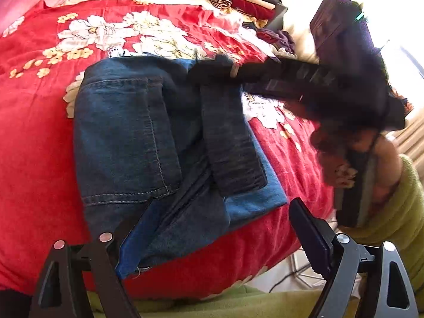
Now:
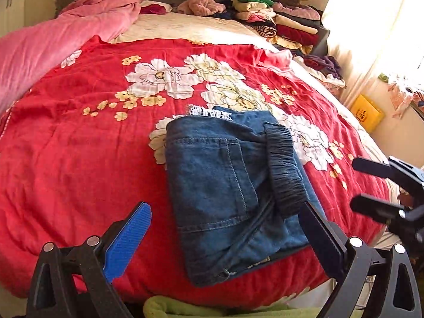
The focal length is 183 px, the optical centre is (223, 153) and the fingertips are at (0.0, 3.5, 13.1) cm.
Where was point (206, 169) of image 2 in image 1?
[115, 119]
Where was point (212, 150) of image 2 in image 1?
[126, 96]
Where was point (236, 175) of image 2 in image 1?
[153, 128]
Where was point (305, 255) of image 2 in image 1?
[255, 229]
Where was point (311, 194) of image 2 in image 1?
[258, 153]
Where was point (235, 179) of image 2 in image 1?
[151, 133]
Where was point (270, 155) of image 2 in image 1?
[203, 101]
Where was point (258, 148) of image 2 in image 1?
[188, 93]
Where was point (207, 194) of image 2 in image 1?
[113, 154]
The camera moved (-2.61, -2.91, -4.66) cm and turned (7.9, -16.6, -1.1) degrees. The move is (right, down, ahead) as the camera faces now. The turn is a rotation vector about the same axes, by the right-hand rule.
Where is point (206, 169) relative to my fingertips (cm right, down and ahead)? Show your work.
In image 1: (115, 119)
Lens distortion: too large to triangulate
Depth by eye ≈ 18.4 cm
Right of the camera = (x − centre x) × depth ÷ focal length = (206 − 223) × 18.4 ÷ 183 = -1.7 cm
Down from the camera = (y − centre y) × depth ÷ focal length = (169 − 153) × 18.4 ÷ 183 = 1.6 cm
Offset = (right, down, depth) − fingertips = (-1.7, 1.6, 18.4) − (0.0, 3.5, 13.1) = (-1.7, -1.9, 5.3) cm
Would the fingertips close on that exact spot? no
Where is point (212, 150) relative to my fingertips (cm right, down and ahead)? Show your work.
In image 1: (126, 96)
Lens distortion: too large to triangulate
Depth by eye ≈ 19.5 cm
Right of the camera = (x − centre x) × depth ÷ focal length = (212 − 223) × 19.5 ÷ 183 = -1.2 cm
Down from the camera = (y − centre y) × depth ÷ focal length = (150 − 153) × 19.5 ÷ 183 = -0.3 cm
Offset = (right, down, depth) − fingertips = (-1.2, -0.3, 19.5) − (0.0, 3.5, 13.1) = (-1.2, -3.8, 6.4) cm
Would the fingertips close on that exact spot? no
